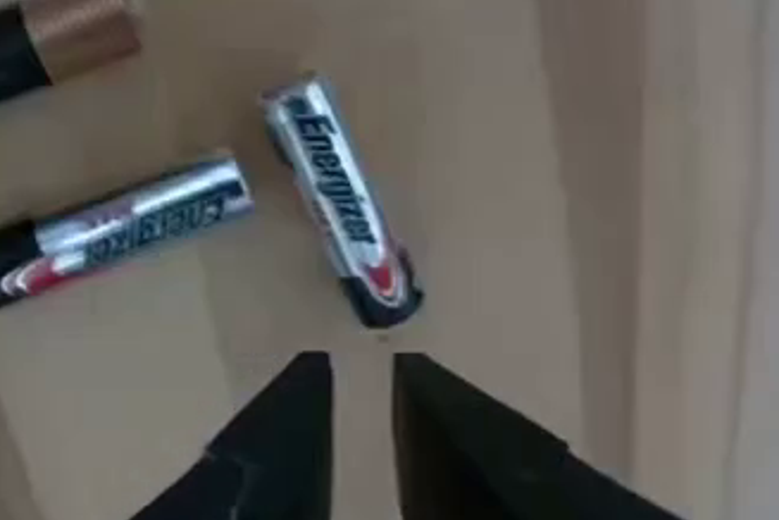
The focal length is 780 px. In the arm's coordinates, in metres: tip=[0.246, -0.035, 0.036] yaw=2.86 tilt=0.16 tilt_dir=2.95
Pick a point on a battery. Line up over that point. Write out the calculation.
Battery: pixel (308, 130)
Going straight down, the gripper lands at: (296, 268)
Gap right in the picture ≈ 0.000 m
Gap up in the picture ≈ 0.028 m
Picture right, in the arm's axes = (cos(yaw), sin(yaw)) = (cos(2.86), sin(2.86)) = (-0.961, 0.278)
Picture up, in the arm's axes = (-sin(yaw), cos(yaw)) = (-0.278, -0.961)
Move = gap right · picture right + gap up · picture up = 0.000 · (-0.961, 0.278) + 0.028 · (-0.278, -0.961) = (-0.008, -0.027) m
Goal = tip + move = (0.246, -0.035) + (-0.008, -0.027) = (0.238, -0.062) m
Distance to move = √((-0.008)² + (-0.027)²) = 0.028 m
Lined up already (within 0.02 m)? 0.028 ≥ 0.02, so no
